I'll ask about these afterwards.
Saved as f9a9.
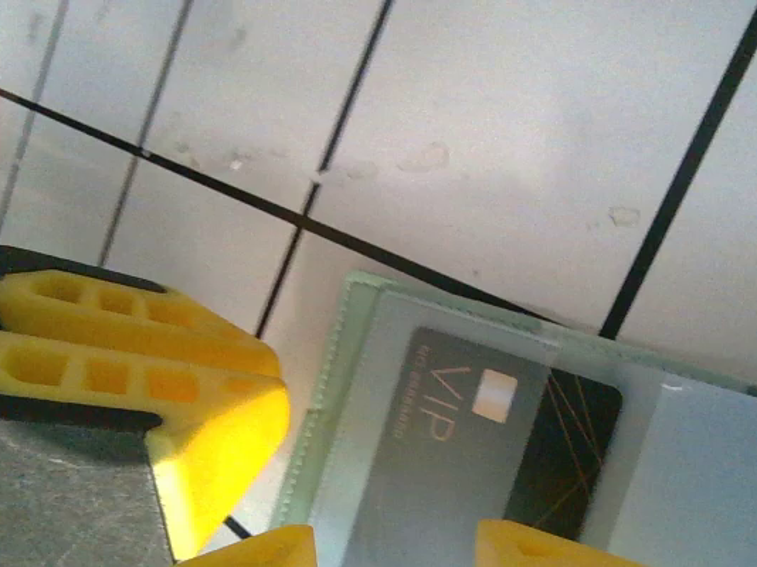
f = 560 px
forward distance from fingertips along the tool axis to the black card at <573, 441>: 1.2 in
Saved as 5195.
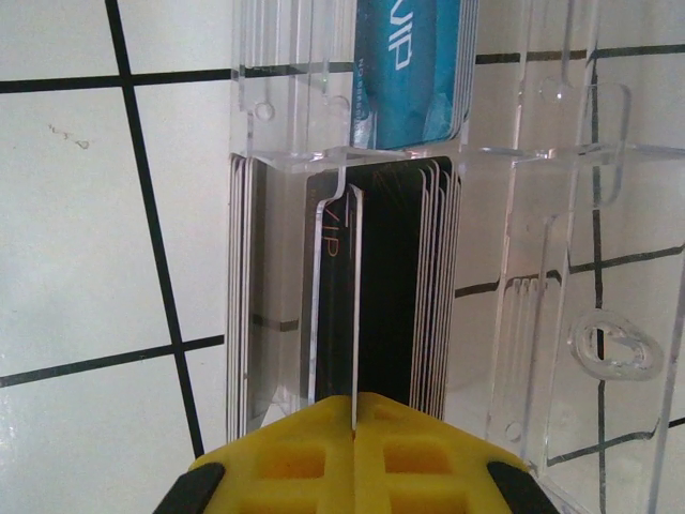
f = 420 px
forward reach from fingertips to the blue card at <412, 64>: 2.3 in
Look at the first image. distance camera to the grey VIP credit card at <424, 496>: 5.4 in
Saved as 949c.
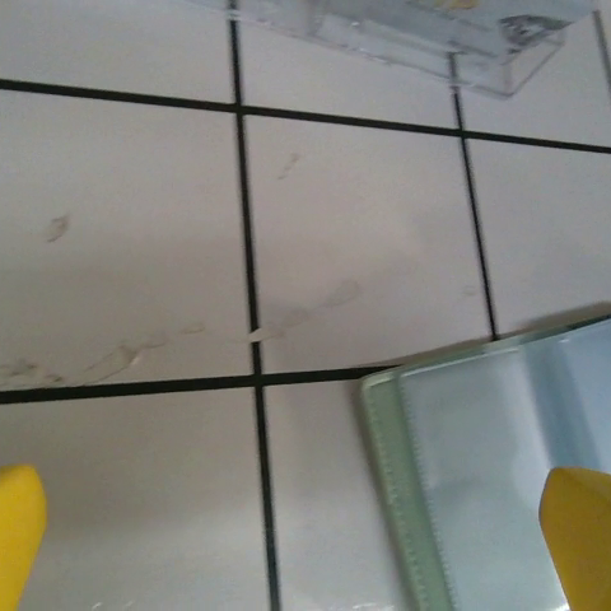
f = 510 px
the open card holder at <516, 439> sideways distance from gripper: 3.3 in to the right
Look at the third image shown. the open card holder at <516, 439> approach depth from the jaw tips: 3.0 in
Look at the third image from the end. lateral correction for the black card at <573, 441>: right
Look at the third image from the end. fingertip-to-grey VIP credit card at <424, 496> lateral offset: 0.3 in to the right
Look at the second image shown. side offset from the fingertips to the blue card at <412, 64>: 0.7 in to the right
